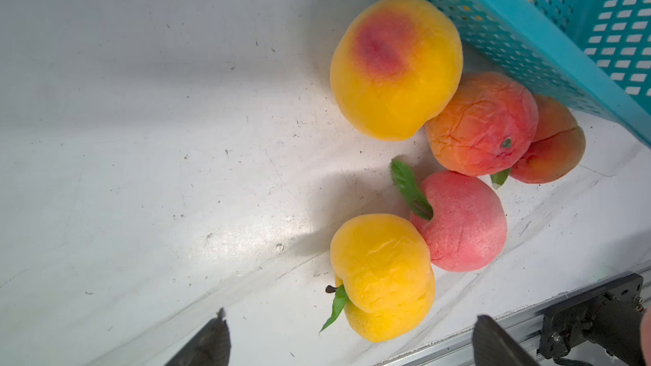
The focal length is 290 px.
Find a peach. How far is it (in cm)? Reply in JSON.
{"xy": [397, 55], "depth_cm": 14.5}
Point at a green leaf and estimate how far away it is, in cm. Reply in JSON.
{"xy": [400, 171], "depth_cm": 23.4}
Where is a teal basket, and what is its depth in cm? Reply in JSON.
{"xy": [625, 39], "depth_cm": 24.3}
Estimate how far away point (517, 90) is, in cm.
17.8
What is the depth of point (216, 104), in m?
0.181
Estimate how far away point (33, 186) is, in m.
0.158
